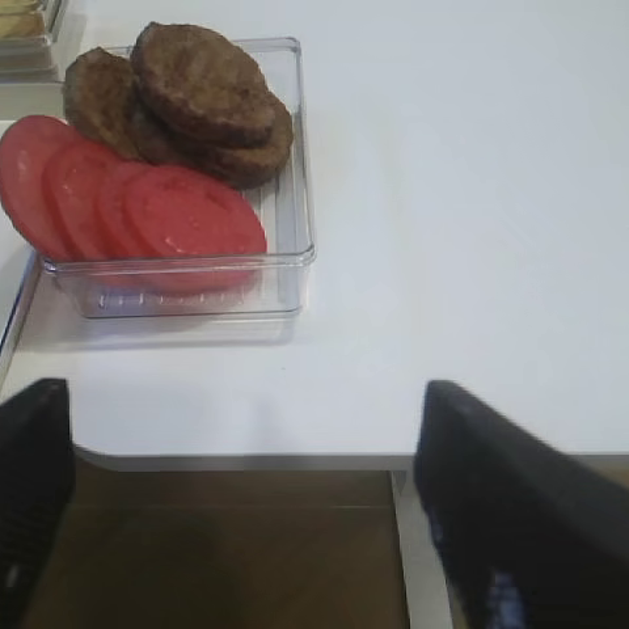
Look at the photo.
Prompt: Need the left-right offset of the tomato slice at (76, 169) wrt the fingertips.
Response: Left by 0.085 meters.

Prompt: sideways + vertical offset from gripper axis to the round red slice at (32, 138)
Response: Left by 0.105 meters, up by 0.023 meters.

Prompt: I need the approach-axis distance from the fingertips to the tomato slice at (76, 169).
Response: Around 0.223 meters.

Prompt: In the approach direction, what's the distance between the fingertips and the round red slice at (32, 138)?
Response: Around 0.220 meters.

